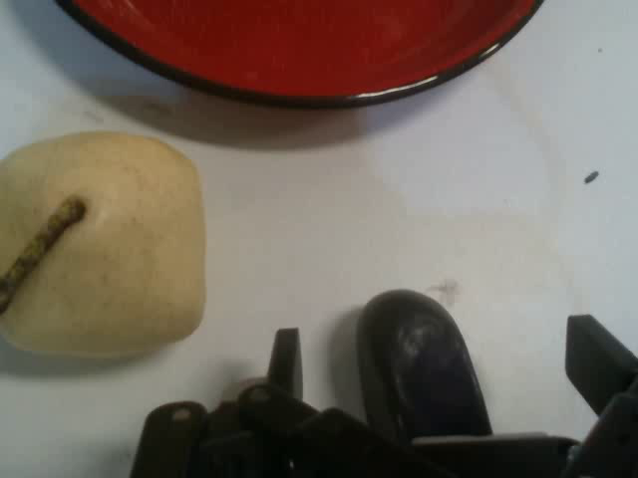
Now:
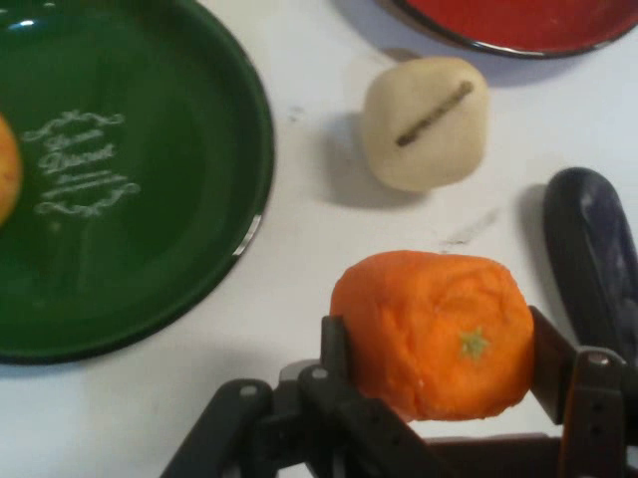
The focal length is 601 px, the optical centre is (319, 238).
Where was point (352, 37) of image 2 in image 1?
[60, 85]
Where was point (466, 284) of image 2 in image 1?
out of view
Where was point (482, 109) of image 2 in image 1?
[139, 244]
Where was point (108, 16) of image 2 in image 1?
out of view
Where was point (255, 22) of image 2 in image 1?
out of view
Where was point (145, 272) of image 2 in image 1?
out of view
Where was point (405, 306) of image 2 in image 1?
out of view
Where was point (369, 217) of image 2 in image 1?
[60, 393]
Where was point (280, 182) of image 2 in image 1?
out of view
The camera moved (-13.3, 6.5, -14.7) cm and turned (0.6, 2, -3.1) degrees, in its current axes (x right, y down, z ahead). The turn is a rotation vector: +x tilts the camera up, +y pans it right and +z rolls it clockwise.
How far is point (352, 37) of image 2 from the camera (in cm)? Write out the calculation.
In image 1: (60, 85)
Lens distortion: small
Corrected for the turn = (60, 85) rotated by (-0.6, -2, 3.1) degrees = (44, 75)
Disparity in x = 44 - 352 = -308 px
Pixels from centre = 44 - 319 = -275 px
Depth = (focal length × move right - pixels from centre × move ahead) / disparity = (601 × (-13.3) - (-275) × (-14.7)) / (-308) = (-7993.3 - 4042.5) / (-308) = -12035.8 / (-308) = 39.1 cm
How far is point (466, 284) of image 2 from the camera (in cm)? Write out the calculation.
In image 1: out of view, so can't triangulate
Depth ≈ 16.0 cm
